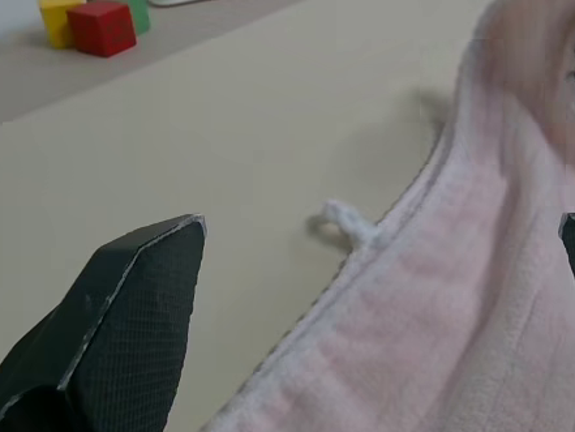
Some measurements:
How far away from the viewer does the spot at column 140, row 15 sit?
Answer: 51.8 cm.
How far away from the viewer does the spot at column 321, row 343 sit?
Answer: 20.5 cm.
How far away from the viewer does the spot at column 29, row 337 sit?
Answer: 6.6 cm.
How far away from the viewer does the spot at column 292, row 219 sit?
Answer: 27.0 cm.
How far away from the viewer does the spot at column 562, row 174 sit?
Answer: 28.2 cm.
